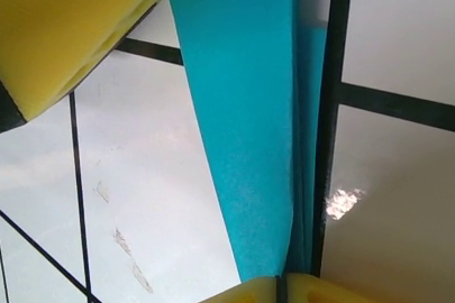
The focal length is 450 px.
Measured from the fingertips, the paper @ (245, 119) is 39 mm away.
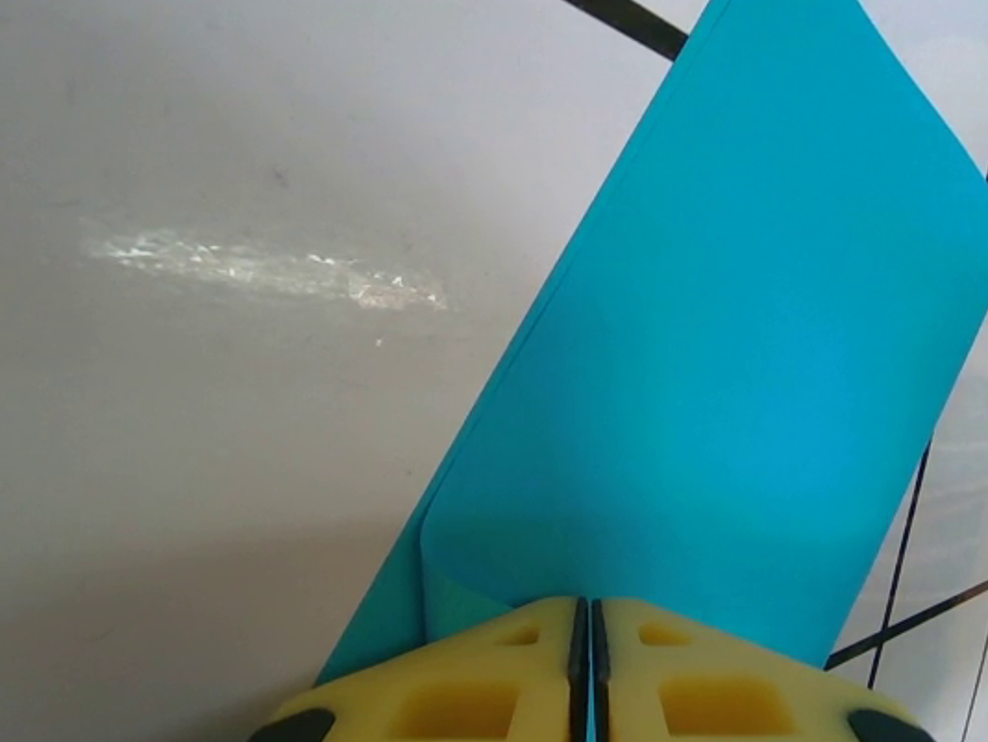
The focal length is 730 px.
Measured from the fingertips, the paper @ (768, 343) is 52 mm away.
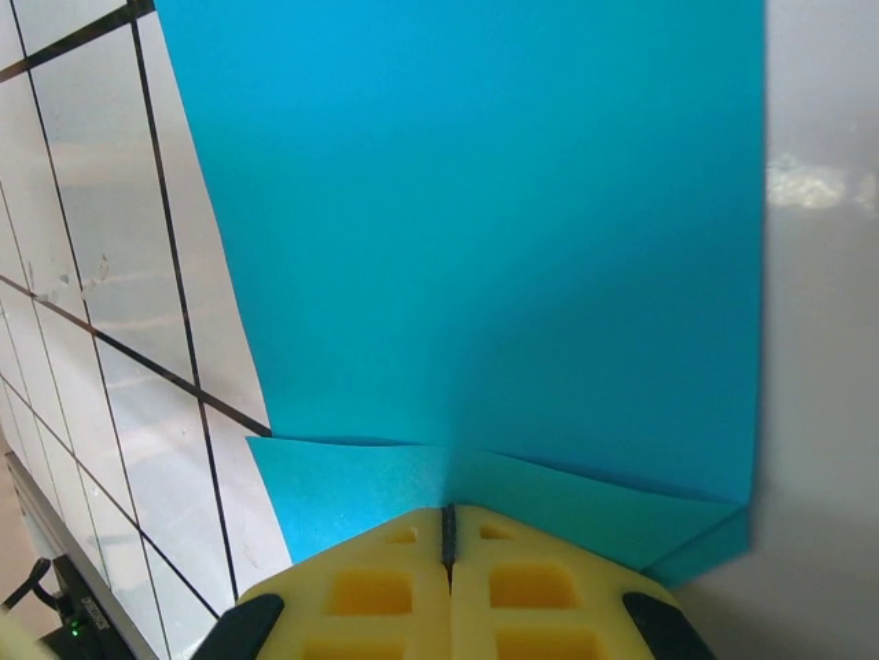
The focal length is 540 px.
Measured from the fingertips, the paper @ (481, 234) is 52 mm away.
